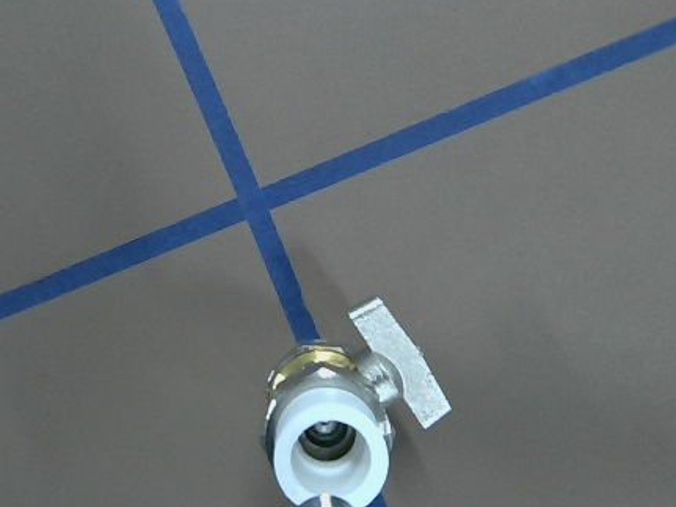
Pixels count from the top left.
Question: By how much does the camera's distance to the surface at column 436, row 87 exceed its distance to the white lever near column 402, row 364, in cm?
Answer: 4.4 centimetres

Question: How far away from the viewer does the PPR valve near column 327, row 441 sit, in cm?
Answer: 23.5 centimetres

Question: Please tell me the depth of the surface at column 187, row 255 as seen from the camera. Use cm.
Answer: 29.9 centimetres

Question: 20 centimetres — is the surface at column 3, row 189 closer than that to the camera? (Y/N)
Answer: N

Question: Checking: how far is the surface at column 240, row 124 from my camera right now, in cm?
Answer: 29.6 centimetres

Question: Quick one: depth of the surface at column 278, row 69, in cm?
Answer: 29.4 centimetres

